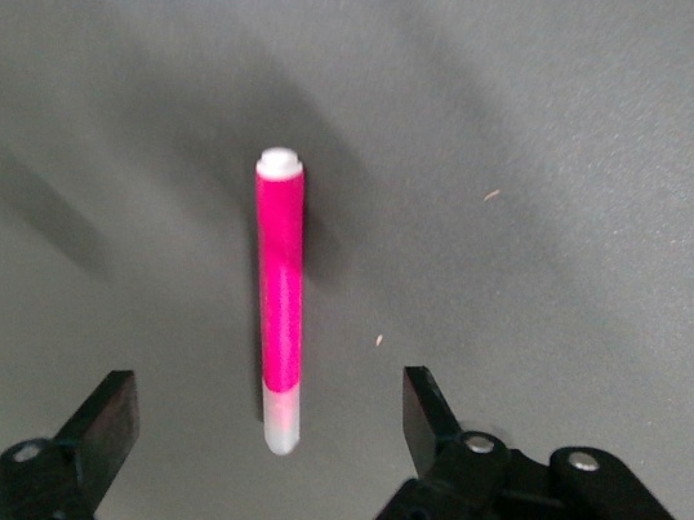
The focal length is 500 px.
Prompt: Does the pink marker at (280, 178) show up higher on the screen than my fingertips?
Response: yes

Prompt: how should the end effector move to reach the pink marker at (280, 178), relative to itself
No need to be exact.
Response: 0 centimetres right; 7 centimetres up; 0 centimetres forward

